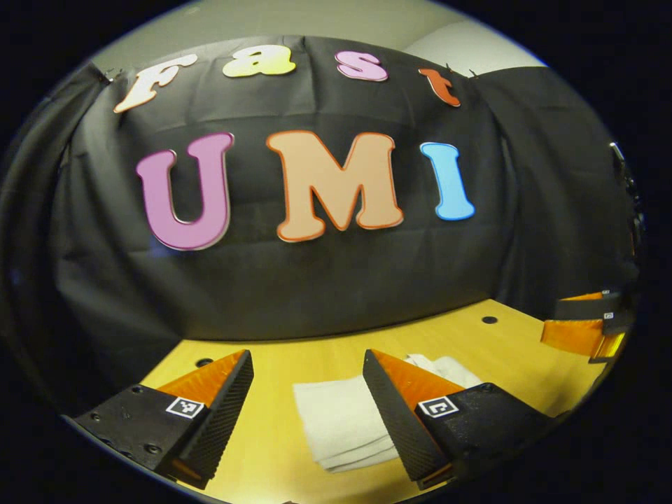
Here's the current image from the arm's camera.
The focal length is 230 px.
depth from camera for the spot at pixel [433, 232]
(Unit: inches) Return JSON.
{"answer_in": 24.0}
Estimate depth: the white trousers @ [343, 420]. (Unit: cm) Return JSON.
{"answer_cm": 27.7}
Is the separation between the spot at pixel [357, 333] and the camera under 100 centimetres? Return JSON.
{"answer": true}
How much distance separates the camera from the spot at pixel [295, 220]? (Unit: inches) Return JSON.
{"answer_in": 19.9}
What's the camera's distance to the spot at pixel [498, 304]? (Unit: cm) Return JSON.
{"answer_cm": 67.3}
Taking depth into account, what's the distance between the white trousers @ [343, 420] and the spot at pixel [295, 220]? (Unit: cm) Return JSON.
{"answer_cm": 47.7}
